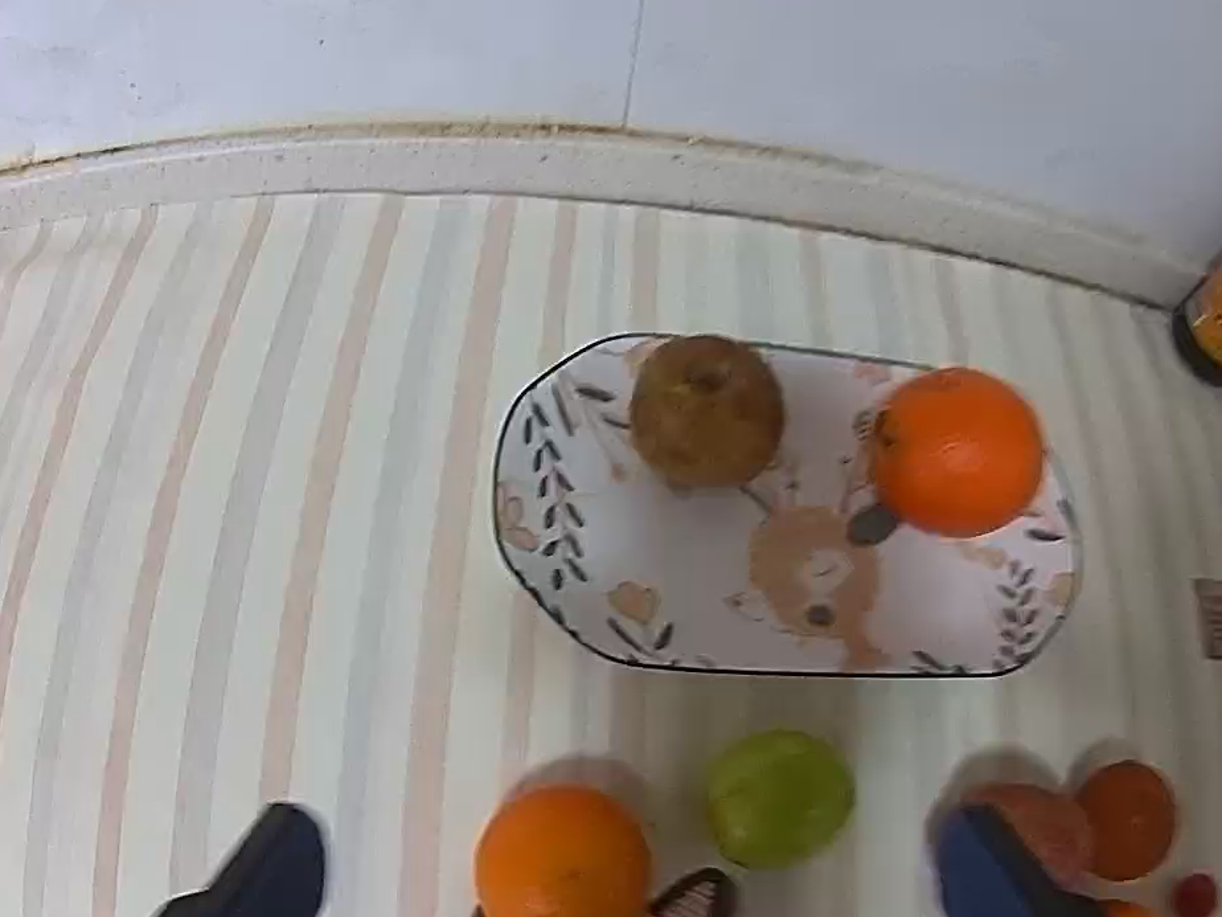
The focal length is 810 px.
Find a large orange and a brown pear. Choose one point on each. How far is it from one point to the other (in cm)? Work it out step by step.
Large orange: at (954, 451), depth ≈ 30.8 cm
Brown pear: at (704, 412), depth ≈ 31.2 cm
Difference in the image plane ≈ 10.3 cm
Depth difference = 31.2 - 30.8 = 0.4 cm
Distance = √(difference in the image plane² + depth difference²) = √(10.3² + 0.4²) = 10.3 cm
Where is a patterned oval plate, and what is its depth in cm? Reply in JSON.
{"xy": [886, 634], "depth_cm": 34.4}
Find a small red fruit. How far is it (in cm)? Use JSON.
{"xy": [1197, 896], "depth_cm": 31.0}
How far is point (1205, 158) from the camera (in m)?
0.342
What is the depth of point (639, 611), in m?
0.337
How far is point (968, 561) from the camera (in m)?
0.365
